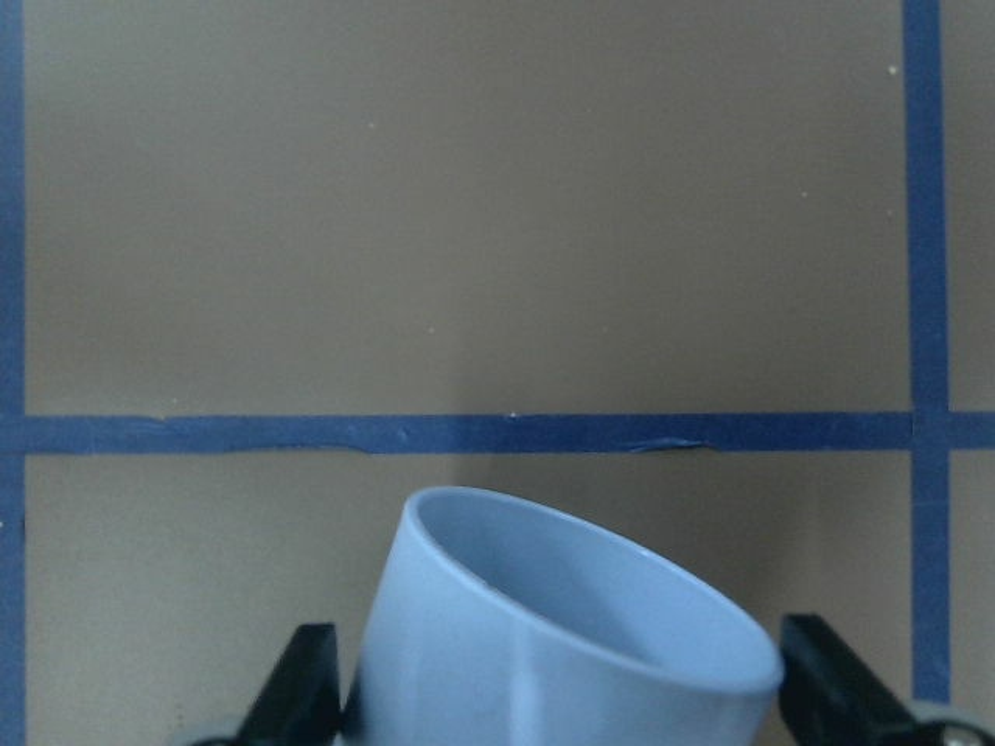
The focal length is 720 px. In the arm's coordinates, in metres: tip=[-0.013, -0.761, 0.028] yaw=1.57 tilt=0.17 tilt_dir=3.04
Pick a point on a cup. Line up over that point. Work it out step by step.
Cup: pixel (544, 622)
Where the gripper would land: (554, 635)
Gap right in the picture: about -0.004 m
Gap up in the picture: about 0.014 m
Picture right, in the arm's axes = (cos(yaw), sin(yaw)) = (cos(1.57), sin(1.57)) = (0.001, 1.000)
Picture up, in the arm's axes = (-sin(yaw), cos(yaw)) = (-1.000, 0.001)
Move = gap right * picture right + gap up * picture up = -0.004 * (0.001, 1.000) + 0.014 * (-1.000, 0.001) = (-0.014, -0.004) m
New position = tip + move = (-0.013, -0.761) + (-0.014, -0.004) = (-0.027, -0.765) m
Distance to move = sqrt((-0.014)^2 + (-0.004)^2) = 0.015 m
Lined up before the move (within 0.02 m)? 0.015 < 0.02, so yes
